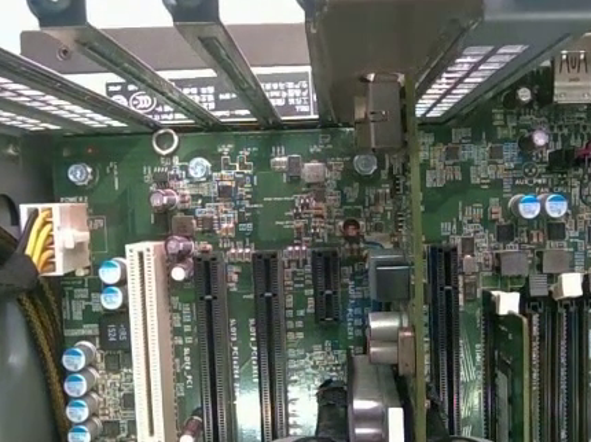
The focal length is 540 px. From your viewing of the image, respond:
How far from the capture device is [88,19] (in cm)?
8.8

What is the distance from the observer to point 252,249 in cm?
19.4

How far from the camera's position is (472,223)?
0.617 ft

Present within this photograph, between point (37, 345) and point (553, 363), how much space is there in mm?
181

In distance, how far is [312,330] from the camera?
0.193 meters

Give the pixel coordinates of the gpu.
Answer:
[414, 245]

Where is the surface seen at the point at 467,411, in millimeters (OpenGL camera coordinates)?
(62, -69, -189)

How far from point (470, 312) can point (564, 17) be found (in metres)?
0.127

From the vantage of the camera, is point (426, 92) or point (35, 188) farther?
point (35, 188)

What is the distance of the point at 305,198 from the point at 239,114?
0.125ft

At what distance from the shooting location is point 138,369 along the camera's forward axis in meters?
0.184

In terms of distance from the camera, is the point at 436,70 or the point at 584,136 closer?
the point at 436,70

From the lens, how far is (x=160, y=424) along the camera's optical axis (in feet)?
0.606

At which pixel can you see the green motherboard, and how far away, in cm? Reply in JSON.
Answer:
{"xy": [268, 190], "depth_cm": 19.3}

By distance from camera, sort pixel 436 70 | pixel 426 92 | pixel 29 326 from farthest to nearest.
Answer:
pixel 29 326, pixel 426 92, pixel 436 70

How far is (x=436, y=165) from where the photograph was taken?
18.9 cm

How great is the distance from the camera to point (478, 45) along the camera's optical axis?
0.095 m

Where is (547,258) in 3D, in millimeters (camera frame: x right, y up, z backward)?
(89, -13, -182)

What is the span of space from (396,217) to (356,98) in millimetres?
58
